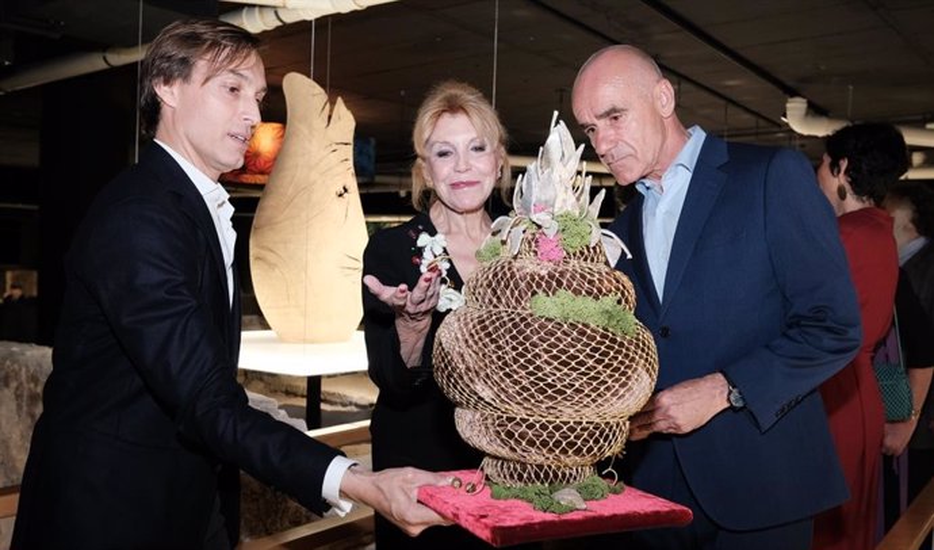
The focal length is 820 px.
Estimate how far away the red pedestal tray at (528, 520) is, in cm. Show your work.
Edge pixels: (417, 491), (691, 520)
Actual size ~ 37.6 cm
Size in the image = sqrt((691 - 417)**2 + (520 - 491)**2) = 276 px
Depth = focal length * actual size / size in the image = 820 * 37.6 / 276 = 111.7 cm
